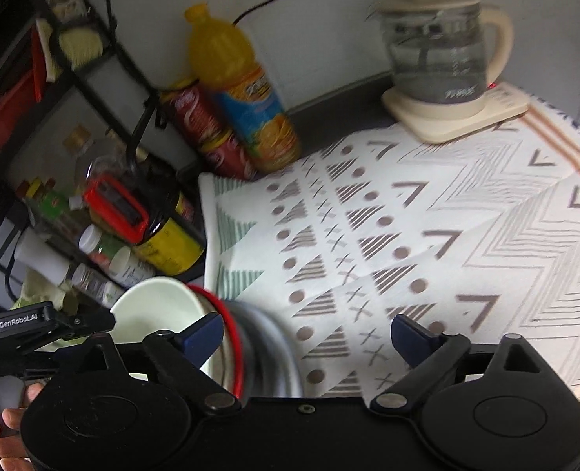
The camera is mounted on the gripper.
Work out how far the spot at pixel (510,203) is from the orange juice bottle located at (240,90). [m] Leave out the unit.
0.343
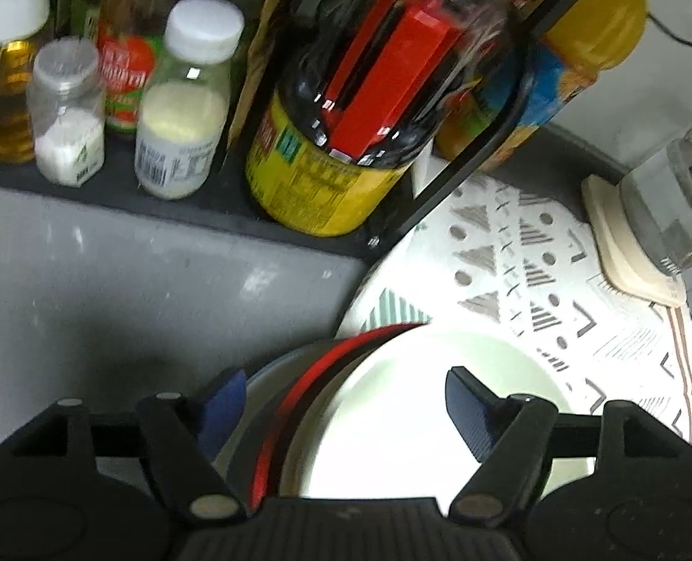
Work out how far the red handle located at (372,105) is from the spot at pixel (191,30). [m] Leave out the unit.
0.094
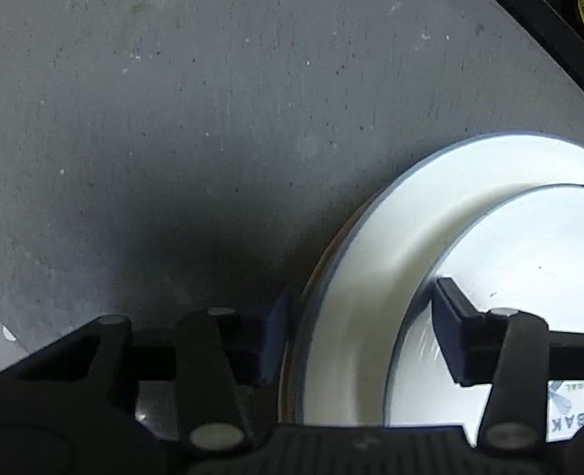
Work out how far the plate located at (506,231) is from the spot at pixel (322,45). [m] Leave out the unit.
0.118
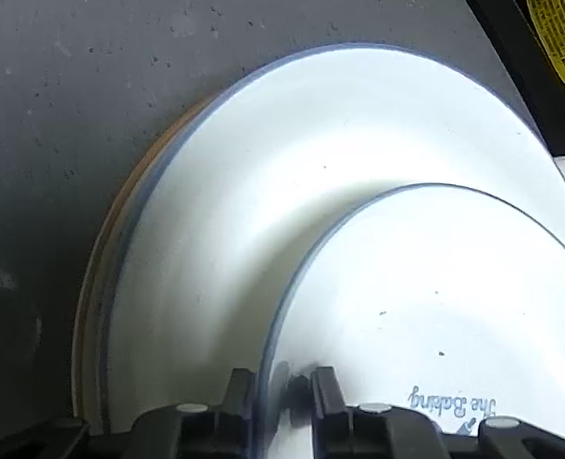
Work out how far the small plate located at (450,333) is from the spot at pixel (502,253). [m] Leave out the unit.
0.033
